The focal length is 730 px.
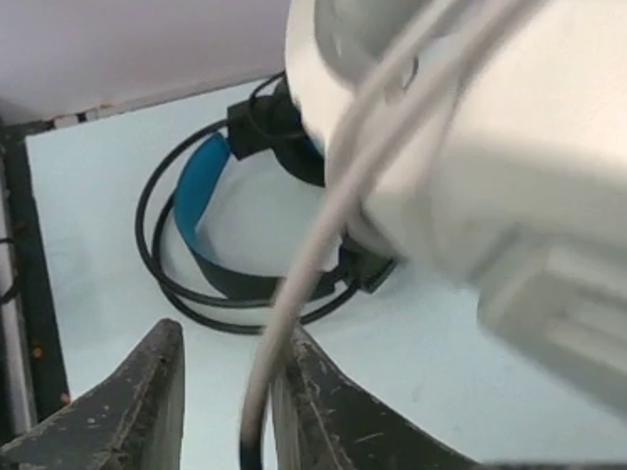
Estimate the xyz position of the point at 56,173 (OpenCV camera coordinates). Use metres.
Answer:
(-0.214, -0.051, 0.582)

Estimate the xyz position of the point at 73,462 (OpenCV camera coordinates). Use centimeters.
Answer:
(-2.6, 2.5, 7.6)

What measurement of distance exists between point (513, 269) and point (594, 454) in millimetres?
384

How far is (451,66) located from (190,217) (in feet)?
1.458

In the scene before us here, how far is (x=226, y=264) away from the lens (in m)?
0.519

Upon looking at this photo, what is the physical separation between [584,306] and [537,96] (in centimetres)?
2.5

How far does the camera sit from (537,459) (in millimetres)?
425

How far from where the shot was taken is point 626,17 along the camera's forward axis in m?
0.073

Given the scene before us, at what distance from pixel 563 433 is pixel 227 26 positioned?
0.475 meters

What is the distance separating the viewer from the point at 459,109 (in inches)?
3.30

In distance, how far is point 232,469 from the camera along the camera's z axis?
416 millimetres

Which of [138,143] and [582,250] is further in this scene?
[138,143]

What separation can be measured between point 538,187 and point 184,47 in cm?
66.8

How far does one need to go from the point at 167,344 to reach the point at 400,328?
1.215 feet

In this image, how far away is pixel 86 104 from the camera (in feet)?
2.312

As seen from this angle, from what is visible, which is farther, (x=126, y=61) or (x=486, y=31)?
(x=126, y=61)

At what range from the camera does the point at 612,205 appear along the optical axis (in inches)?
2.80

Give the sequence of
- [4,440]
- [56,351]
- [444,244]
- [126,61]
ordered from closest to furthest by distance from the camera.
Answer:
1. [444,244]
2. [4,440]
3. [56,351]
4. [126,61]

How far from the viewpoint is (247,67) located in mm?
744

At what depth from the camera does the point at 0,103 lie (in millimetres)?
670

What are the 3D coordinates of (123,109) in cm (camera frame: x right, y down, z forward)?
(-18.4, -12.1, 68.4)

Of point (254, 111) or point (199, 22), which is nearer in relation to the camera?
point (254, 111)

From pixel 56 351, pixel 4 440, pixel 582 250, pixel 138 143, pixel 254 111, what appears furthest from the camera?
pixel 138 143
